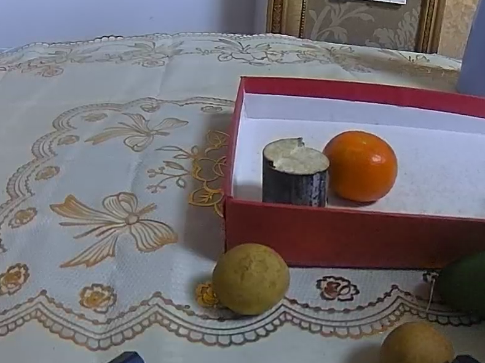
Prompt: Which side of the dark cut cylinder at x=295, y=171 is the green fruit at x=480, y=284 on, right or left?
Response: right

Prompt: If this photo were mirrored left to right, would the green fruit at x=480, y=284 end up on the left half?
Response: yes

